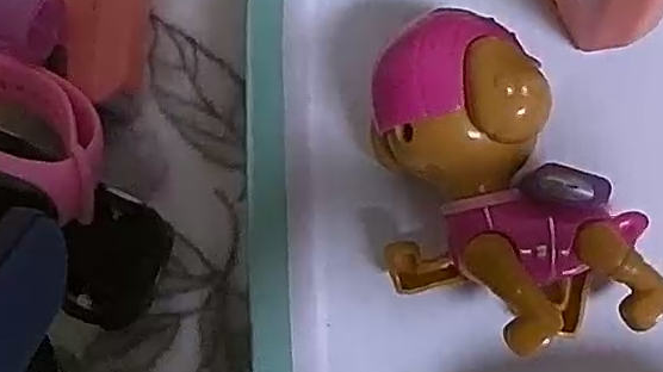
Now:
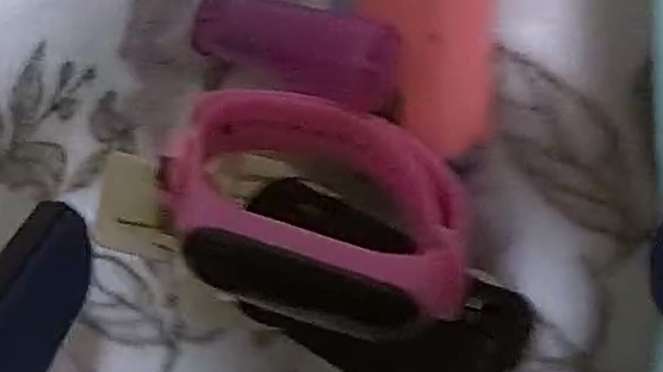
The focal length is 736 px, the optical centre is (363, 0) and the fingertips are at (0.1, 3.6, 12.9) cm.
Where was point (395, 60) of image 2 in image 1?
[59, 23]
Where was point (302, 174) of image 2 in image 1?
out of view
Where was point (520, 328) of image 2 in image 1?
[164, 246]
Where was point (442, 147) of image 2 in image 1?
[95, 92]
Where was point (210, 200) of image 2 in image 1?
out of view
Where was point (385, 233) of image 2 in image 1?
[36, 153]
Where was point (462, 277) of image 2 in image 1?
[93, 185]
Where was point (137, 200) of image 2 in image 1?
out of view
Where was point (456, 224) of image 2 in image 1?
[90, 144]
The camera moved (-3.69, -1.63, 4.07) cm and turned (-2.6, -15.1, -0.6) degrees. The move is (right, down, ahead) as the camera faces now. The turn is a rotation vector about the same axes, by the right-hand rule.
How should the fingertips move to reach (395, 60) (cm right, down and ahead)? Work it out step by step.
In image 1: (59, 23)
Lens distortion: too large to triangulate
Depth by eye: about 16.1 cm
Right of the camera = (x - centre x) * depth / focal length = (395 - 363) * 16.1 / 736 = 0.7 cm
Down from the camera = (y - centre y) * depth / focal length = (60 - 0) * 16.1 / 736 = 1.3 cm
From the fingertips = (right, down, depth) - fingertips = (0.7, 1.3, 16.1) - (0.1, 3.6, 12.9) = (0.6, -2.3, 3.2) cm
If I closed now, would that point be between the fingertips? no
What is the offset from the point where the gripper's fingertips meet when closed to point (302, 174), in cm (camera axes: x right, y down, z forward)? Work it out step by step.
In image 1: out of view, so can't triangulate
Depth by eye: about 16.7 cm
Right of the camera = (x - centre x) * depth / focal length = (302 - 363) * 16.7 / 736 = -1.4 cm
Down from the camera = (y - centre y) * depth / focal length = (174 - 0) * 16.7 / 736 = 3.9 cm
From the fingertips = (right, down, depth) - fingertips = (-1.4, 3.9, 16.7) - (0.1, 3.6, 12.9) = (-1.5, 0.3, 3.8) cm
If I closed now, would that point be between the fingertips? no
